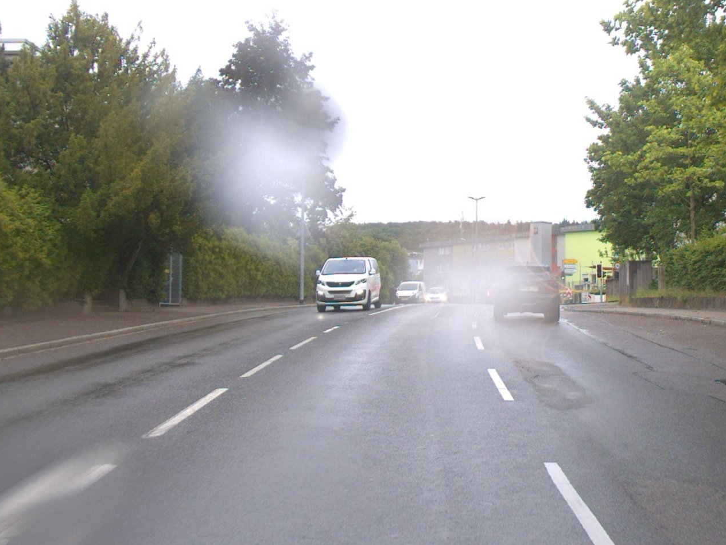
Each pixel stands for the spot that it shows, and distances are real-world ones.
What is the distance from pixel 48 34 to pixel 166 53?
3.24 meters

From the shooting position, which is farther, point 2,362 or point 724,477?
point 2,362

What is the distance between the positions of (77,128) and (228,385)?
55.5 ft

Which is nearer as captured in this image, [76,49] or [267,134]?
[76,49]

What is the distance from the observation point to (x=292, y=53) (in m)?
51.6

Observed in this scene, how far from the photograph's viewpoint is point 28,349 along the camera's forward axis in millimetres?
16482

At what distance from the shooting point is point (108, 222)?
24.5 m

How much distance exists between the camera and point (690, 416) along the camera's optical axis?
9015 millimetres

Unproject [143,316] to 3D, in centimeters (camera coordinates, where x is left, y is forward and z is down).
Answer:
(632, 2753, 119)

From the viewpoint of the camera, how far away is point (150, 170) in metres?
25.0

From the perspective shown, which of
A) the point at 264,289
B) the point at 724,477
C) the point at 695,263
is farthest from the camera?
the point at 264,289

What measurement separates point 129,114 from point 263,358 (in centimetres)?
1241

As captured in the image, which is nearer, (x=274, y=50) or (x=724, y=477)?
(x=724, y=477)

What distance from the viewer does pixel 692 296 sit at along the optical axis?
29.9 meters

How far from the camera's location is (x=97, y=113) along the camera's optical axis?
2558 cm

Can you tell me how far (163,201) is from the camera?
25.9m

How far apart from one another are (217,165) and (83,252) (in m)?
4.42

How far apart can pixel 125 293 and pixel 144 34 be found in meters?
7.73

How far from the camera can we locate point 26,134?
2463 cm

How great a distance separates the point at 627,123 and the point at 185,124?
68.9 feet

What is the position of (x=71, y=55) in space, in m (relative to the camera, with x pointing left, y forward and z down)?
(8.10, 26.49, -5.78)

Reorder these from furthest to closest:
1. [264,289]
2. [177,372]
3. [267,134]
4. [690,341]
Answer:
[267,134], [264,289], [690,341], [177,372]

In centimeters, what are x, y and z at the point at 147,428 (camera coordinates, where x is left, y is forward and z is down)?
(189, 841, 130)
